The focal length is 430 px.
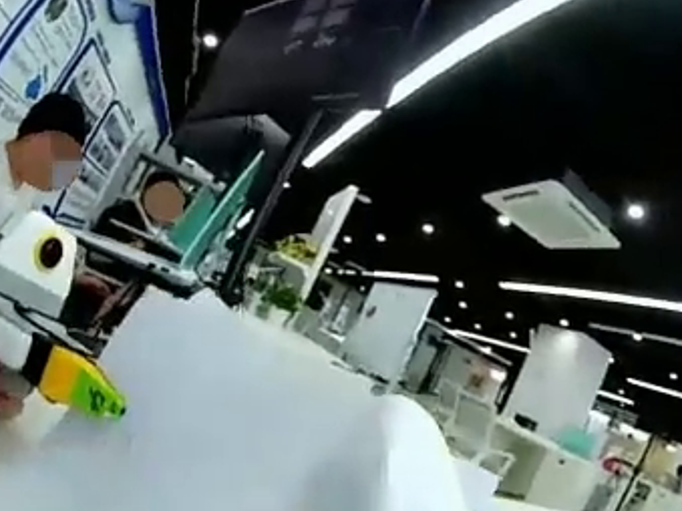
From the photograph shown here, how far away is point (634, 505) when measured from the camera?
136.84 inches

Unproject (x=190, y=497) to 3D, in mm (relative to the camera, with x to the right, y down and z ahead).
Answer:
(-72, 107, 161)

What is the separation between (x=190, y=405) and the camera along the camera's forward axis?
19.0cm

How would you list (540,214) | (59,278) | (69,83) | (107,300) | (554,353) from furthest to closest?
(554,353) → (540,214) → (69,83) → (107,300) → (59,278)

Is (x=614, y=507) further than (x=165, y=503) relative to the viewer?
Yes

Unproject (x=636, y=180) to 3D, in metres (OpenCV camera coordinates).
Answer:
(2.233, -0.698, 2.670)

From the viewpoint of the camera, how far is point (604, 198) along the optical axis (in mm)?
3111

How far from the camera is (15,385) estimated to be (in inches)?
8.20

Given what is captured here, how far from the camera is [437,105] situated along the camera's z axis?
3.244 m

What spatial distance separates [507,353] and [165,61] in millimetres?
5394

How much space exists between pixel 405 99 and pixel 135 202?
191.8 cm

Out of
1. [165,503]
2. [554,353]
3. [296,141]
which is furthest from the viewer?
[554,353]

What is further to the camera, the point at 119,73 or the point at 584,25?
the point at 119,73

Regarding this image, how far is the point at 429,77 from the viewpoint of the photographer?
2492 mm

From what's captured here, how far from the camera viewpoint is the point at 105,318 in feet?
3.930

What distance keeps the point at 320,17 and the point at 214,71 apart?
0.359 metres

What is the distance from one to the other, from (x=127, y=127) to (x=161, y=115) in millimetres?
1094

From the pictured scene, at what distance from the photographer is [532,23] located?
1.677m

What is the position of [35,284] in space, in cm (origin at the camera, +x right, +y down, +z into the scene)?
(-22.0, 0.9, 24.7)

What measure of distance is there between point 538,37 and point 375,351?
2281mm

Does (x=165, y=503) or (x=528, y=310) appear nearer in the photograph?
(x=165, y=503)

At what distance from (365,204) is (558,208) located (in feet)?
10.085

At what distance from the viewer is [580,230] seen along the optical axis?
3.096 meters
